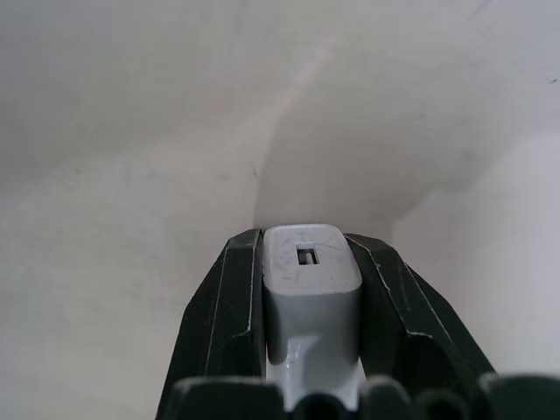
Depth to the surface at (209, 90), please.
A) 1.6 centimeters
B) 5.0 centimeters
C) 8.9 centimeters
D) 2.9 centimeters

C) 8.9 centimeters

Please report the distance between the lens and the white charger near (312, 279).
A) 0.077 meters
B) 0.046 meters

A) 0.077 meters

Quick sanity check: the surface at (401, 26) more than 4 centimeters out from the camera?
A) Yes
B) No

A) Yes

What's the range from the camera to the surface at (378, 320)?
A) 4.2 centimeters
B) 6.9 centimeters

B) 6.9 centimeters

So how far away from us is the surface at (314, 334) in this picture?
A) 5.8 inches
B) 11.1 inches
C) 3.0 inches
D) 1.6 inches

C) 3.0 inches

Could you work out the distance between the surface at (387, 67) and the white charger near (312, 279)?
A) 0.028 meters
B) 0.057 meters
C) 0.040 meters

B) 0.057 meters

